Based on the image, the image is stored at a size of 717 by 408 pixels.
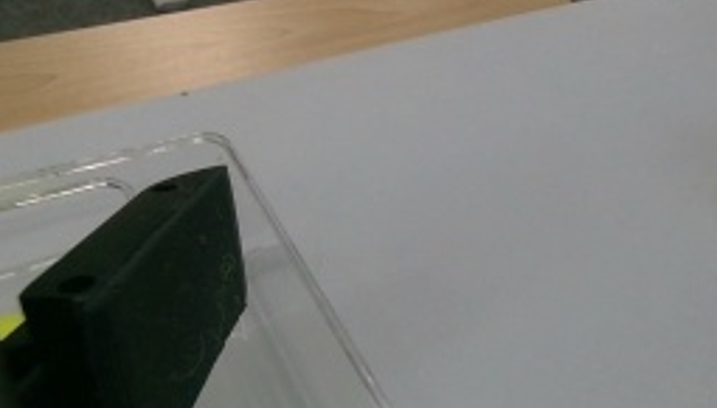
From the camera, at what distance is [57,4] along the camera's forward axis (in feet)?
5.028

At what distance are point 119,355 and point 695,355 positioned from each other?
0.273m

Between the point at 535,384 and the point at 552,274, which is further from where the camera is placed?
the point at 552,274

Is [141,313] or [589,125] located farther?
[589,125]

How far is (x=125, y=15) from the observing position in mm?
1534

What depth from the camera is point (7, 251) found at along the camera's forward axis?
0.909 ft

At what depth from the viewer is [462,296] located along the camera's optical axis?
0.906 ft

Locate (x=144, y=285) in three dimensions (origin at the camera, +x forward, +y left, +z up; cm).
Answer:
(7.7, 2.5, -1.0)

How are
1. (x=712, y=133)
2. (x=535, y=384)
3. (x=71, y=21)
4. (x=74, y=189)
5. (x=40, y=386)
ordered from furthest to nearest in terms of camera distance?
(x=71, y=21) → (x=712, y=133) → (x=535, y=384) → (x=74, y=189) → (x=40, y=386)

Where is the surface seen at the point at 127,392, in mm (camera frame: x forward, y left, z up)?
(73, 26, -22)

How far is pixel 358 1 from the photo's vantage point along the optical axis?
0.472m

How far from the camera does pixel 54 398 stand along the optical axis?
0.238 ft

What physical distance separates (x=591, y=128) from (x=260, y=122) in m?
0.196

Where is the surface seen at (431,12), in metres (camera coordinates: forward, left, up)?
(0.472, -0.057, 0.144)

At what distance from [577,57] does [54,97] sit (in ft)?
1.067

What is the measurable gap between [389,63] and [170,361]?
1.083ft

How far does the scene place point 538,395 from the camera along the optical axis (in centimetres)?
24.6

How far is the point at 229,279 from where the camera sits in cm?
9.9

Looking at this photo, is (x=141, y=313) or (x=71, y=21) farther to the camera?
(x=71, y=21)

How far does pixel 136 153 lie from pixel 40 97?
0.191 m

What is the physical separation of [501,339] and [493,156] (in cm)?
11.7

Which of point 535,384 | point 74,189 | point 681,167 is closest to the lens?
point 74,189

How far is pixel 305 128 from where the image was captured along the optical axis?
344 mm
